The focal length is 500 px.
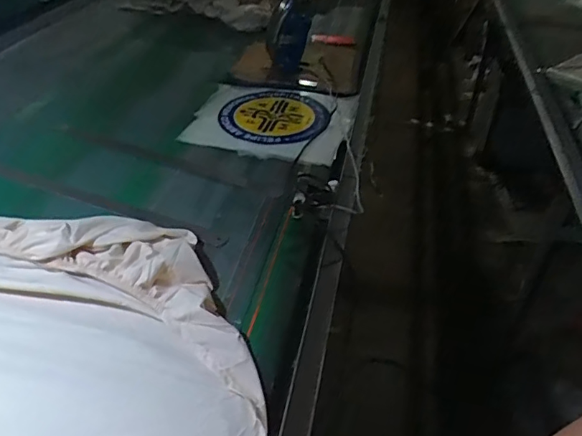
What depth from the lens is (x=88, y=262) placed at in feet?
2.77

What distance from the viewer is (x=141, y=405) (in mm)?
680

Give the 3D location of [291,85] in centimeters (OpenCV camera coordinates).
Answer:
(0.0, -38.0, 144.0)

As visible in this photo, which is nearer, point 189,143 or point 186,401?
point 186,401

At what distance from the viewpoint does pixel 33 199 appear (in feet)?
3.29

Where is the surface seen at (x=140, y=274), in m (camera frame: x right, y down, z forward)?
(-0.241, 0.090, 0.802)

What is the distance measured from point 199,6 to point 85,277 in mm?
1357

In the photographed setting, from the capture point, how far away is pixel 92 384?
70.1cm

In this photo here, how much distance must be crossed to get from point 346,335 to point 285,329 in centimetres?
86.0

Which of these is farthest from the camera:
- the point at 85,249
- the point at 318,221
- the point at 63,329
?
the point at 318,221

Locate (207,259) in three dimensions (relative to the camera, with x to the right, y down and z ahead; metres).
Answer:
(-0.147, 0.073, 0.885)

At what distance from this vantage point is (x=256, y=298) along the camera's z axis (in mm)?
846

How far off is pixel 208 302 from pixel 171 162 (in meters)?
0.47

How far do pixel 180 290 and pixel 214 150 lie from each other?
461 mm

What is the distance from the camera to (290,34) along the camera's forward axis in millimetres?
1384

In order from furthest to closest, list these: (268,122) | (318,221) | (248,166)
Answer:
1. (268,122)
2. (248,166)
3. (318,221)

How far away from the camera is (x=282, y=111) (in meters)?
1.33

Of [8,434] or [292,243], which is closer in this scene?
[8,434]

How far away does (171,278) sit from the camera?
0.84m

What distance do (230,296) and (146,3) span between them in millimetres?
1671

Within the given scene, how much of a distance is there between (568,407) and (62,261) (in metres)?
1.70

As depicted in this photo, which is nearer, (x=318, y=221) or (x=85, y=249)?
(x=85, y=249)

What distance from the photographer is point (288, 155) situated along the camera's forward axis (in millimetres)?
1152
